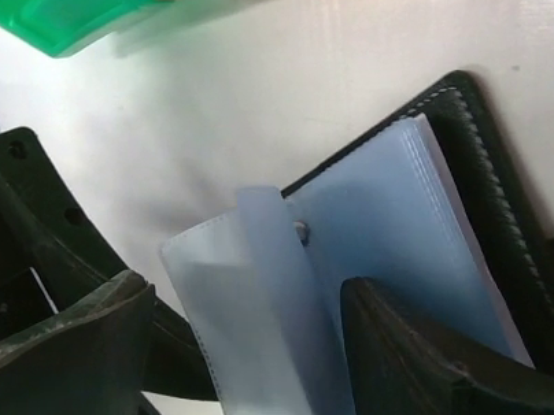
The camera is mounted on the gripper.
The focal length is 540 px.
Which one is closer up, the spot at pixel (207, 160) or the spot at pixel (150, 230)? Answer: The spot at pixel (207, 160)
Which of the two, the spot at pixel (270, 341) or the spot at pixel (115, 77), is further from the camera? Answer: The spot at pixel (115, 77)
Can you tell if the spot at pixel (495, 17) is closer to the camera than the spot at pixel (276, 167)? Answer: Yes
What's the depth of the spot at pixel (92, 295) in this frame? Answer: Approximately 0.118m
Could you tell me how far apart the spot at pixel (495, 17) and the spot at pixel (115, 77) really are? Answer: Approximately 0.199m
